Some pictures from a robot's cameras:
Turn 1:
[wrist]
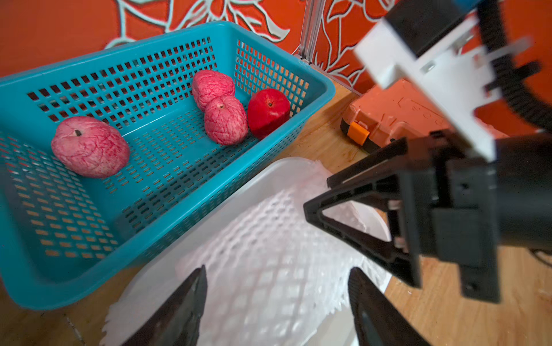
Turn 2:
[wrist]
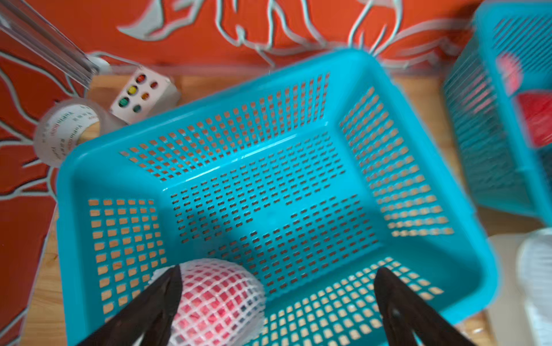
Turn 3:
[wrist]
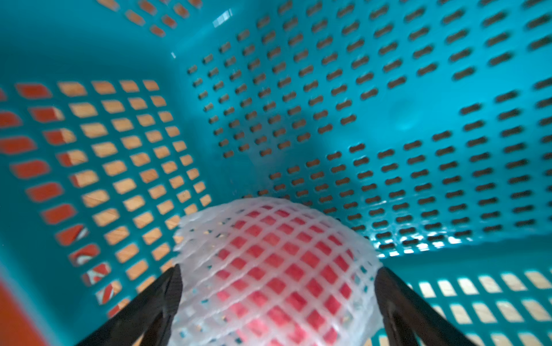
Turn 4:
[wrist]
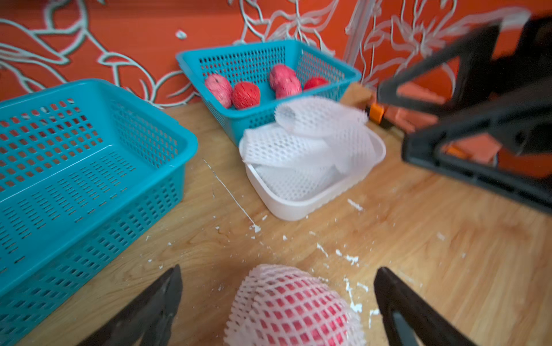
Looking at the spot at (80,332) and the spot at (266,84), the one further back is the spot at (266,84).
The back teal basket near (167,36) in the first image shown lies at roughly thirty centimetres from the camera.
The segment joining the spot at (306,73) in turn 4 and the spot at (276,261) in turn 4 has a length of fifty centimetres.
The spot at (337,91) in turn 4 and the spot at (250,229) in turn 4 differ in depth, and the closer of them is the spot at (250,229) in turn 4.
